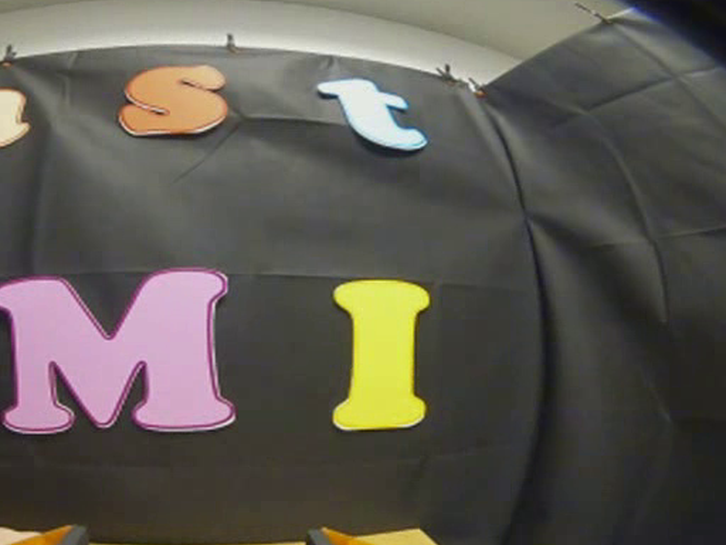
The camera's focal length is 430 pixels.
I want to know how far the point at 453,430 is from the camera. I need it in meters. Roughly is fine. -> Estimated at 0.72m.
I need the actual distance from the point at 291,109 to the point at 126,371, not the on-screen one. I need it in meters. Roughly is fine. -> Roughly 0.57m in a straight line.
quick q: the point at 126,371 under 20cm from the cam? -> nope
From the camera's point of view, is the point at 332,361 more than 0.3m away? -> yep
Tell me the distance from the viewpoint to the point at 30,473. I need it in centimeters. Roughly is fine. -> The point at 30,473 sits about 44cm away.
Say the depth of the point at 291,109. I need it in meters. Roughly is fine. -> About 0.71m.
